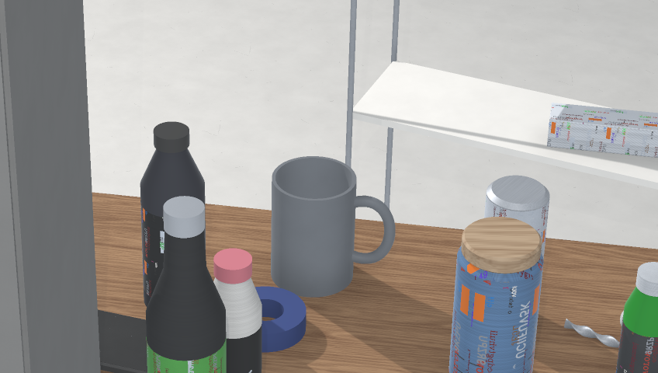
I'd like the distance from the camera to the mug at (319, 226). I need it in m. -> 1.66
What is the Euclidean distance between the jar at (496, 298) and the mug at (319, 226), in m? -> 0.20
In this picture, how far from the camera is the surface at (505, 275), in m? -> 1.51
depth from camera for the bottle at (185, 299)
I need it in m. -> 1.41
